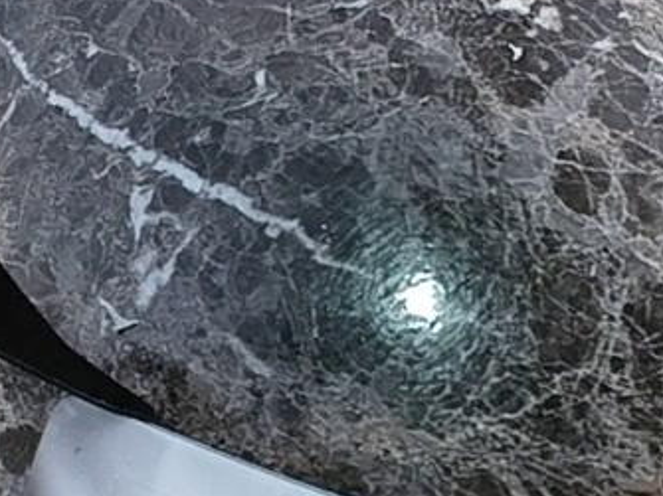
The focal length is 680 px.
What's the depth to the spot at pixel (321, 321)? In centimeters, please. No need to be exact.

Looks like 17 centimeters.

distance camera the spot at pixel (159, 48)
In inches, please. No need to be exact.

Its depth is about 10 inches.

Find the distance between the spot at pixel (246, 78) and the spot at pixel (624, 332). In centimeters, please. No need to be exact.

About 14 centimeters.

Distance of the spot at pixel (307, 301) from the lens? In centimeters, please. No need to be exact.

The camera is 17 centimeters from the spot at pixel (307, 301).

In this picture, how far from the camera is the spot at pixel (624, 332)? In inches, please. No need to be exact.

Estimated at 5 inches.

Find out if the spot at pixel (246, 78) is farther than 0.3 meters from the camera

No

